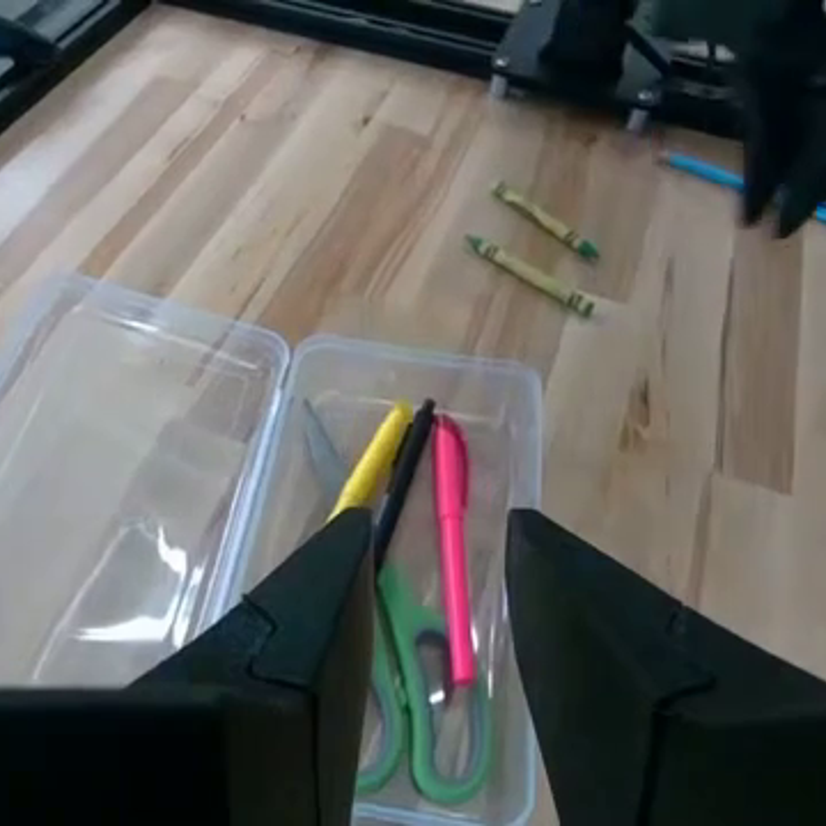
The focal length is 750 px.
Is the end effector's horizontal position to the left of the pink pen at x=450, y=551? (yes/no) yes
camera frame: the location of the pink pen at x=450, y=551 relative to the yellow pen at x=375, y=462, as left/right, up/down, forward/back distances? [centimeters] right 3.6 cm, then down 4.1 cm, then back 3.2 cm
